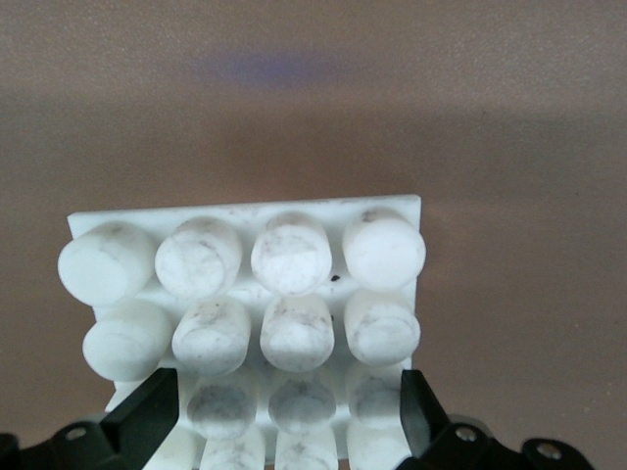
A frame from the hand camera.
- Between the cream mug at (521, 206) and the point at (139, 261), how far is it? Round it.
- I can't spot any cream mug.
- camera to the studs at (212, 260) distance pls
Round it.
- 5 inches
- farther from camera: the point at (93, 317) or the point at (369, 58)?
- the point at (93, 317)
